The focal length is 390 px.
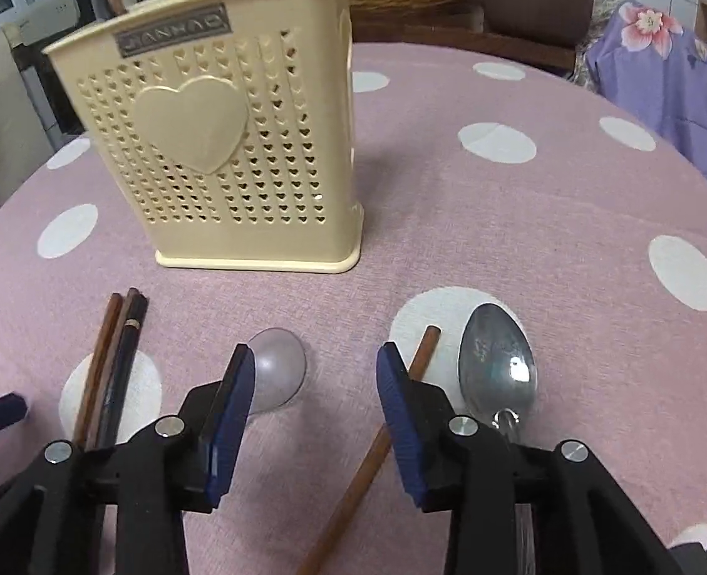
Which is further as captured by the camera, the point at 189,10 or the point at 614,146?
the point at 614,146

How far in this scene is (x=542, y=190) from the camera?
0.254 m

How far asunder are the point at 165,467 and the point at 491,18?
75.8 cm

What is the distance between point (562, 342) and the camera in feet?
0.580

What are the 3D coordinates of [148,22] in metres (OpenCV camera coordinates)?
(-0.076, -0.101, 0.106)

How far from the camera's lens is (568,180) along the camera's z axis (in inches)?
10.25

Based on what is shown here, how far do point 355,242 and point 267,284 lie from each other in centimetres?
5.5

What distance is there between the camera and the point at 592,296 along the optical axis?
19.2 cm

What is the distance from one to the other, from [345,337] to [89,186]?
0.305 meters

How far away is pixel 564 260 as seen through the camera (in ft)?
0.690

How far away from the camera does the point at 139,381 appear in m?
0.175

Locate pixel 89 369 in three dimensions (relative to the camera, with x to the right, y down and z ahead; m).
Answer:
(-0.143, 0.049, 0.173)

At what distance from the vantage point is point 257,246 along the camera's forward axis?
8.21 inches

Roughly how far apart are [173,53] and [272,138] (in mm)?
56

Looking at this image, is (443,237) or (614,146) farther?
(614,146)

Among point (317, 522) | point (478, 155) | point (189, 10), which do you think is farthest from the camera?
point (478, 155)

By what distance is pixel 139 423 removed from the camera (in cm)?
16.0

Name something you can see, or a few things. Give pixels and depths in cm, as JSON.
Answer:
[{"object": "metal spoon", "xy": [500, 362], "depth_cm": 15.1}, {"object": "brown chopstick", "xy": [346, 503], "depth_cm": 13.7}]
